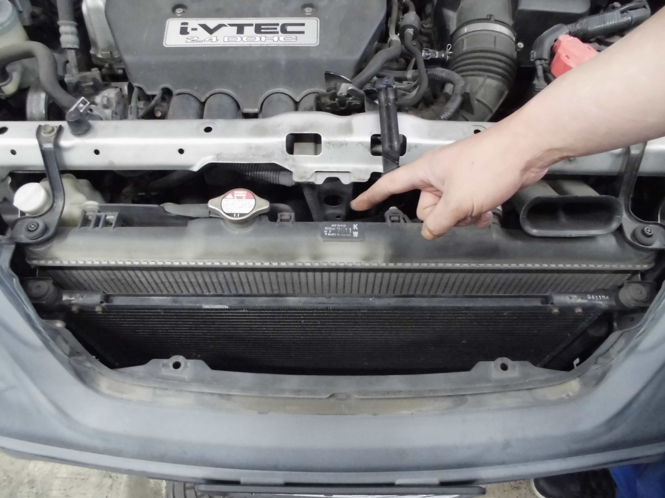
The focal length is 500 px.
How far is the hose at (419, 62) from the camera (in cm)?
73.0
